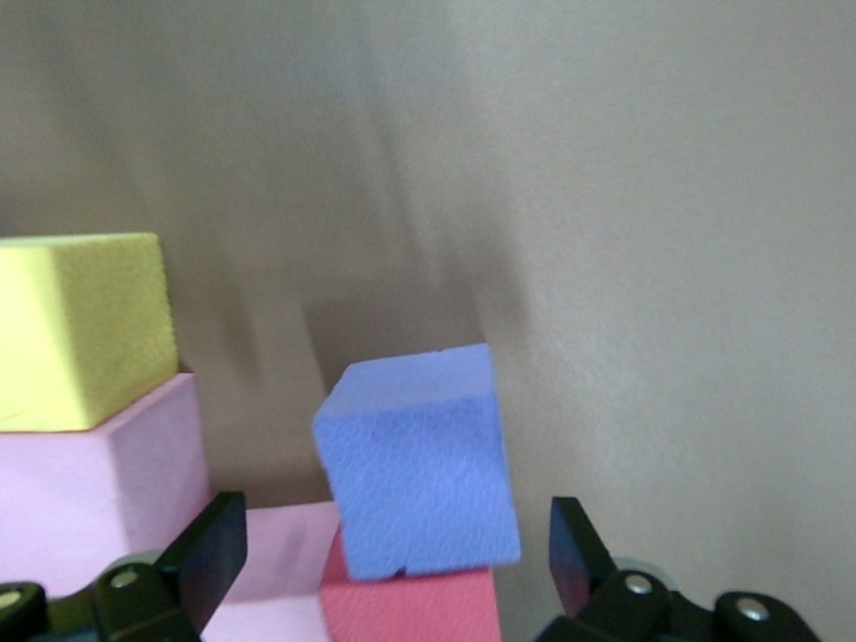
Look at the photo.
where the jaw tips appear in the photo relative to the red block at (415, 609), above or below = Above
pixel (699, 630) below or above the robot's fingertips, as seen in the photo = Below
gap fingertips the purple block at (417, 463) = 3.2 centimeters
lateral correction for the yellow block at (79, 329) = Left
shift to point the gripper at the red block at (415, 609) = Right by 0.5 centimeters; down by 2.3 centimeters
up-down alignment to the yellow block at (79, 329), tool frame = Up by 6.1 centimeters
